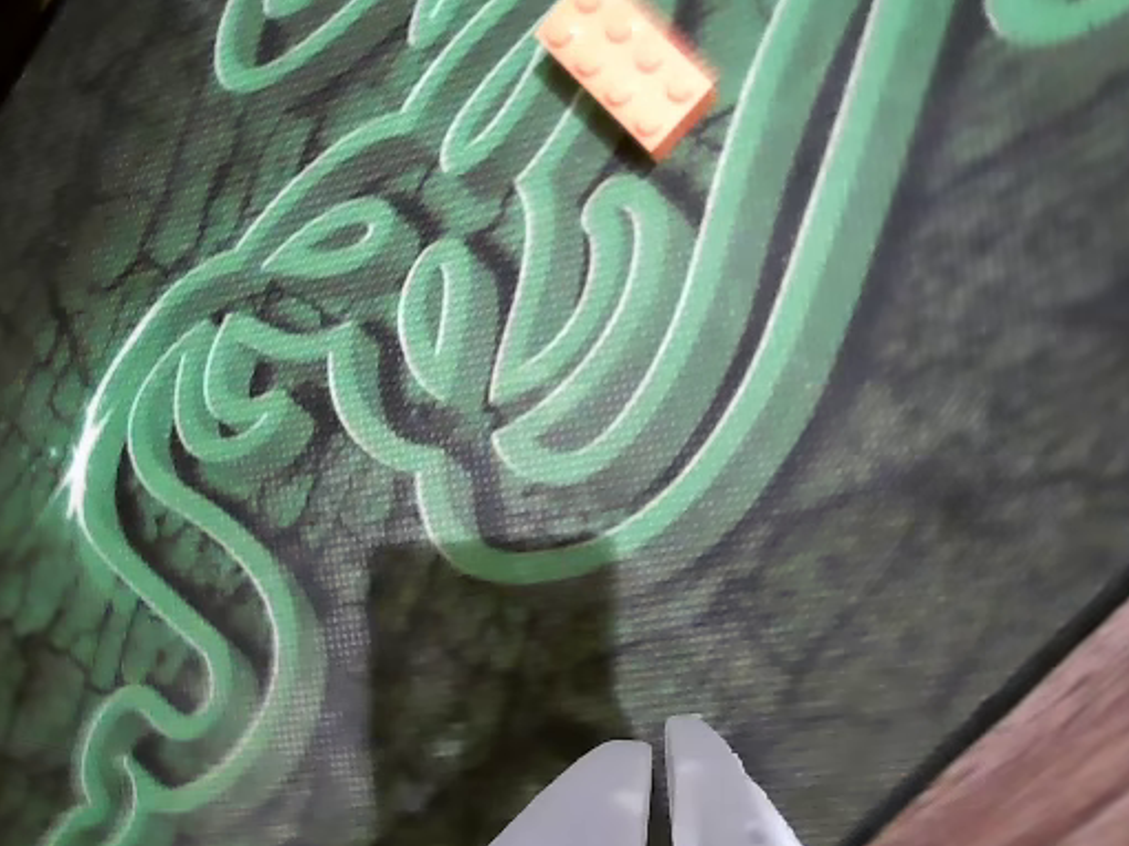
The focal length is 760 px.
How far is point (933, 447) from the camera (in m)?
0.151
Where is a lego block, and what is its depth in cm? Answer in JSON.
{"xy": [624, 56], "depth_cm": 15.0}
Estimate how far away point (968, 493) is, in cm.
15.0
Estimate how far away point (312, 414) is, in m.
0.183
